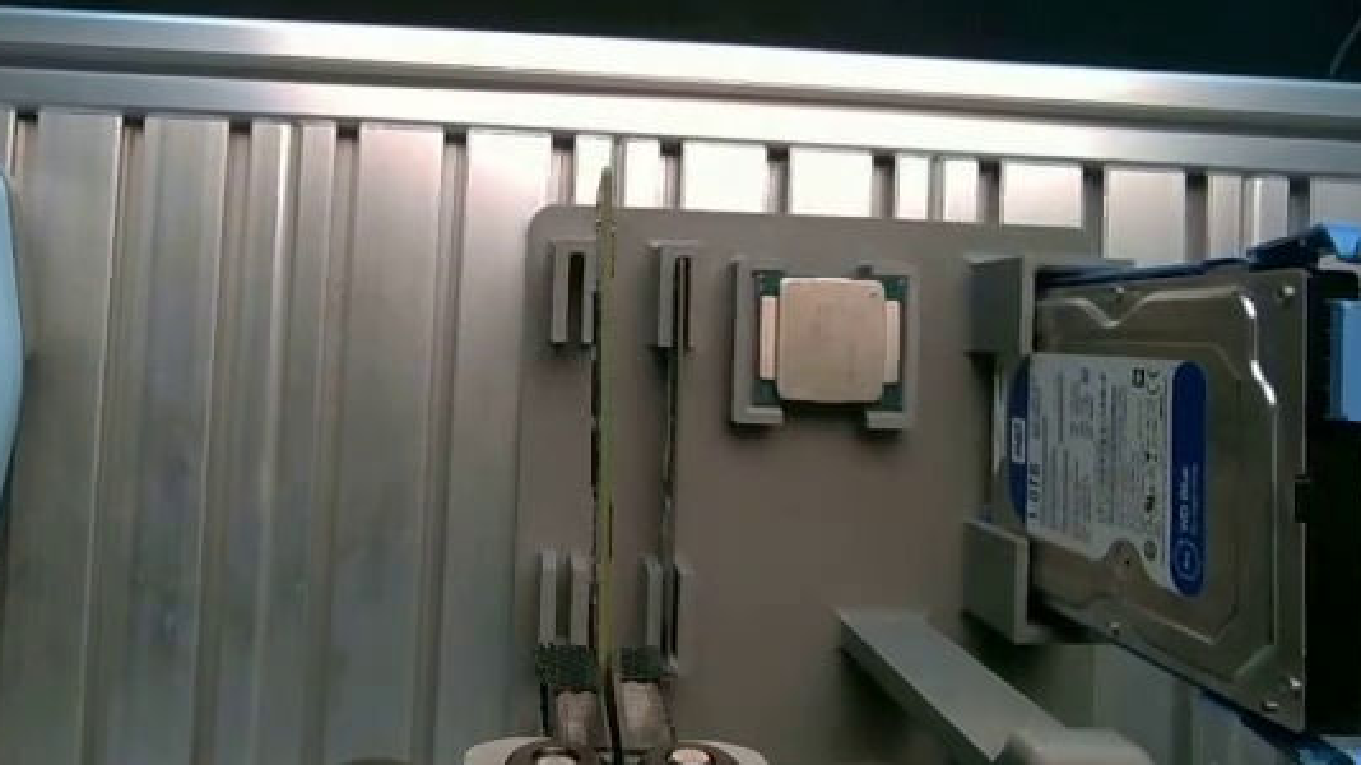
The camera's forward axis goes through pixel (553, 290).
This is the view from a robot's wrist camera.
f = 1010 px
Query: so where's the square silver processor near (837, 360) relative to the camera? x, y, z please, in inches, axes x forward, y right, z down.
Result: [13.7, 3.9, 1.0]
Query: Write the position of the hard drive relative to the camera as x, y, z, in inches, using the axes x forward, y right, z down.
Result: [10.0, 6.3, 1.9]
